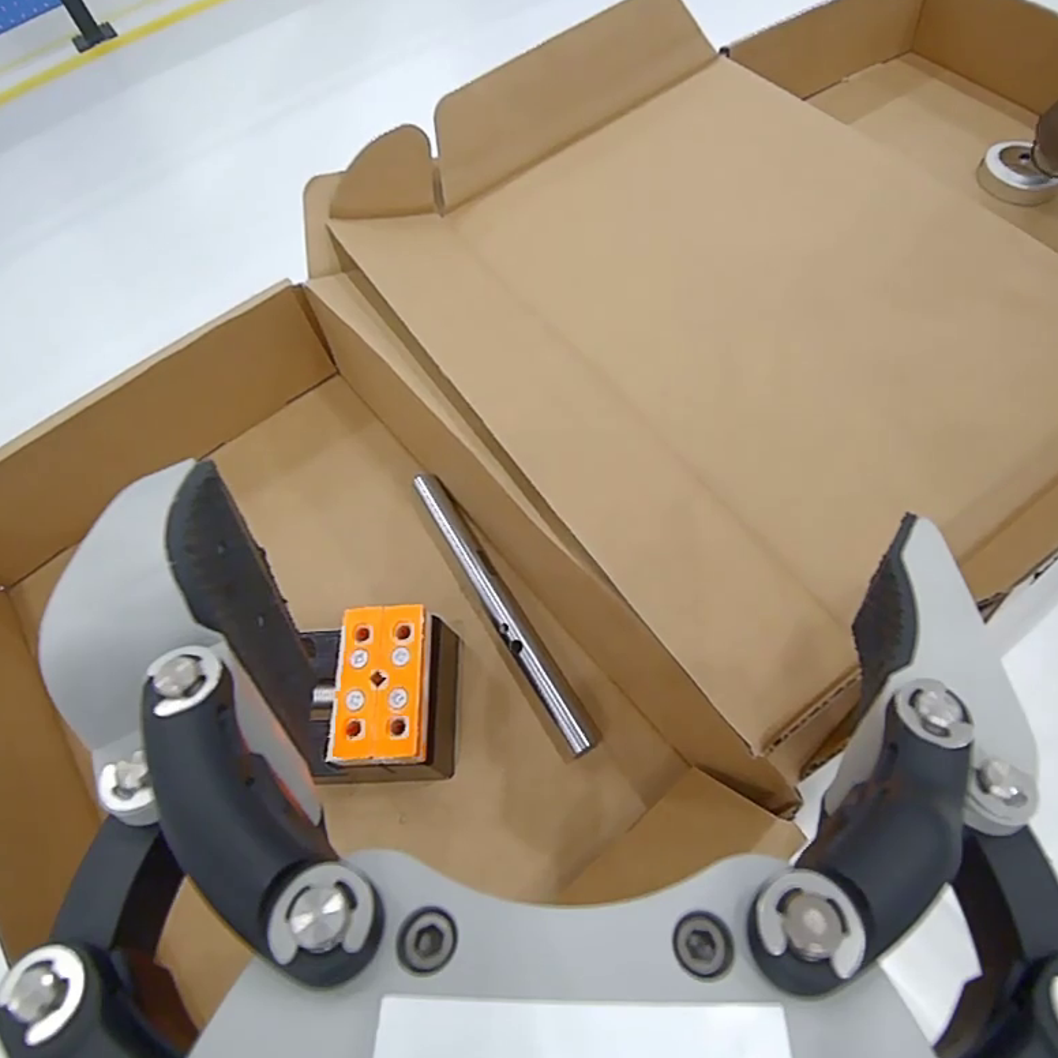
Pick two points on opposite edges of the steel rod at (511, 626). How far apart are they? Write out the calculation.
True size: about 15.2 cm
Endpoints: (419, 475), (589, 752)
Size in pixels = sqrt((589 - 419)^2 + (752 - 475)^2) = 325 px
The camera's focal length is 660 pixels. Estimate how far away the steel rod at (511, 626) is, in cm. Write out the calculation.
Distance from the camera = focal length * true size / size in pixels = 660 * 15.2 / 325 = 30.9 cm
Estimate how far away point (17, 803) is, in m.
0.235
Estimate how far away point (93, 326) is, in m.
1.431
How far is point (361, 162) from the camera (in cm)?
32.9
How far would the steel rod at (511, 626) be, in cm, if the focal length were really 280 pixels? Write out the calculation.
Distance from the camera = focal length * true size / size in pixels = 280 * 15.2 / 325 = 13.1 cm
